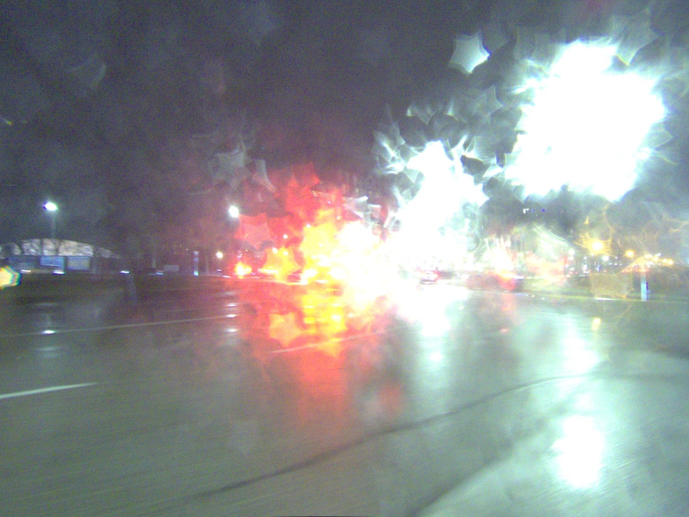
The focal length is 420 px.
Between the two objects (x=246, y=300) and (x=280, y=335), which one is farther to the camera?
(x=246, y=300)

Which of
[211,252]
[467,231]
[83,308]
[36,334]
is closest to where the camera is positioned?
[36,334]

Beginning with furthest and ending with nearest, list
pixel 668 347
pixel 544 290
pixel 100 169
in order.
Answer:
pixel 544 290 → pixel 100 169 → pixel 668 347

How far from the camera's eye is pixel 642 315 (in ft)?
39.2

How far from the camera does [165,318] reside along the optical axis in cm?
998

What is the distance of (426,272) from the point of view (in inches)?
1723

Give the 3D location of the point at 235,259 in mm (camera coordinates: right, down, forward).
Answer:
(-15203, 140, 58406)

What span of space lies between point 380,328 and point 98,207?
19.6 meters

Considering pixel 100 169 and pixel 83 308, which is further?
pixel 100 169

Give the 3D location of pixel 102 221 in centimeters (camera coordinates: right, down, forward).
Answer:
(-1317, -191, 2244)

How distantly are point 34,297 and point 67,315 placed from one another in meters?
3.96

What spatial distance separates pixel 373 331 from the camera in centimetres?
895

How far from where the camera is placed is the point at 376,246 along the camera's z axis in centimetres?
3497

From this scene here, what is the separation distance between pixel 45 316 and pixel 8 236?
8170cm

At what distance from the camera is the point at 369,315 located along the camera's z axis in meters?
11.3

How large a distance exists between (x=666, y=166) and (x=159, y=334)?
13.4 metres

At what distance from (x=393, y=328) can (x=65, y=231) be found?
8696 centimetres

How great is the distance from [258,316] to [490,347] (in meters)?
5.74

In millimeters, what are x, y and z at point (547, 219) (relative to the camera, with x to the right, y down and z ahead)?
(9221, -1674, 19824)

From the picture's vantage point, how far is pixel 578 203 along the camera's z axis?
19.3 m

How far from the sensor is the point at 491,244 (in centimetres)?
4577

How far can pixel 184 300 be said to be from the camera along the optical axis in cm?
1409

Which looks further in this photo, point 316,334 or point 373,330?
point 373,330
